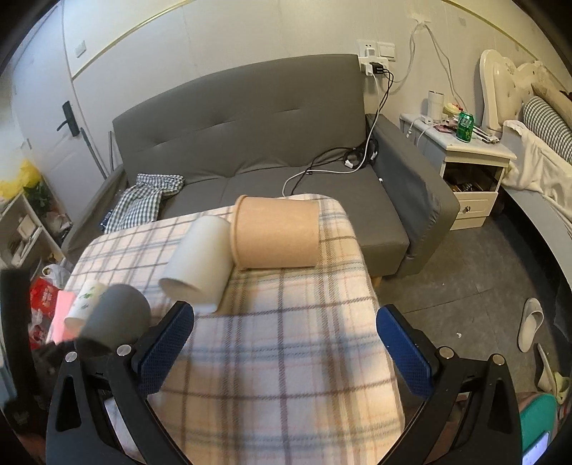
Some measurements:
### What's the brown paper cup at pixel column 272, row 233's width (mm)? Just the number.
87

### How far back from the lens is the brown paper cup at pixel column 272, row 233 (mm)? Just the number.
217

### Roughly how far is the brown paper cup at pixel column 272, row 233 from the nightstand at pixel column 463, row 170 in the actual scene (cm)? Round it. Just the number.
123

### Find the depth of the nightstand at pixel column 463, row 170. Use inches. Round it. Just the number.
34

